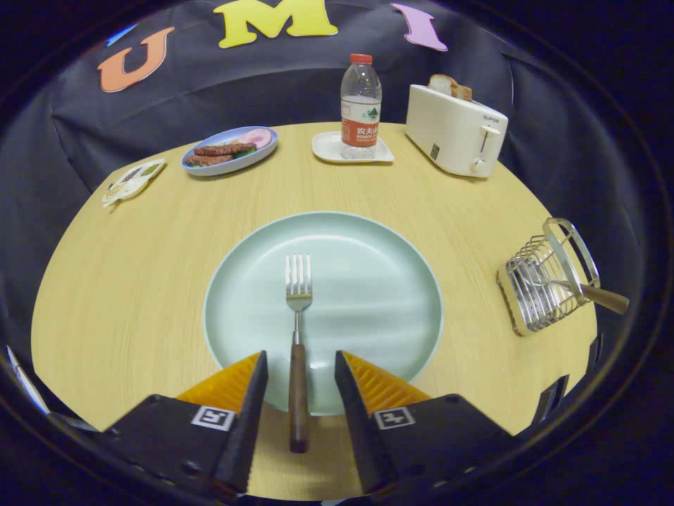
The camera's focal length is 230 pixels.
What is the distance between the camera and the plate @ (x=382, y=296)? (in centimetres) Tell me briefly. Its depth is about 20.5 centimetres.
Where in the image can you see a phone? No phone in view, so I can't say.
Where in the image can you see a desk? (x=129, y=282)
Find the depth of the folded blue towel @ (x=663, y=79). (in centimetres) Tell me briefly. I'd need a view that shows the folded blue towel, and this one doesn't.
